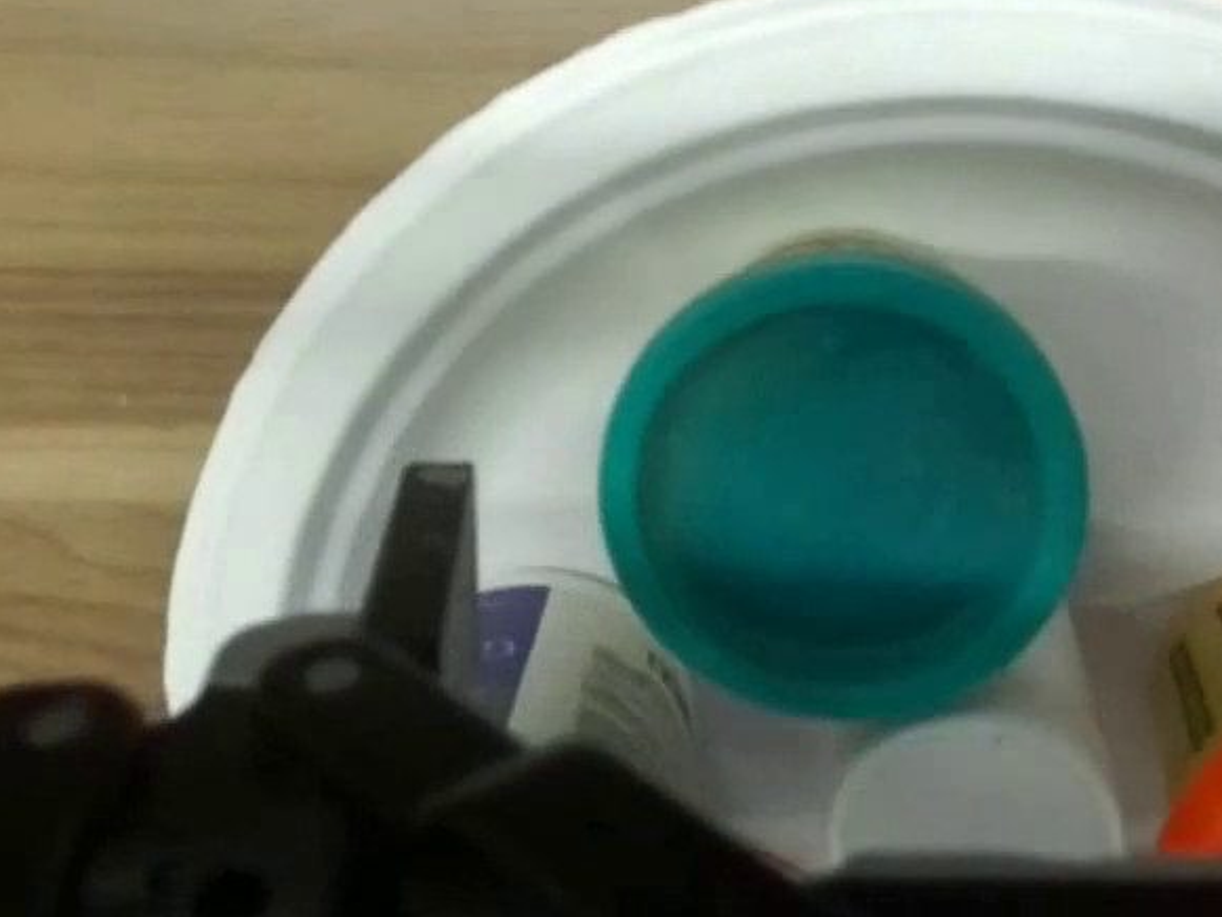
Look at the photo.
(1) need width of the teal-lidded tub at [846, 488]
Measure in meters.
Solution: 0.050 meters, roughly.
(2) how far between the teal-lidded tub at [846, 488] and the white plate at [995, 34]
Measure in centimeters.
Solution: The distance is about 5.8 centimeters.
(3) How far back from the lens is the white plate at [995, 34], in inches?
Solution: Looks like 7.1 inches.
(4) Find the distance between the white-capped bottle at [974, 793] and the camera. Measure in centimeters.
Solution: Roughly 16.4 centimeters.
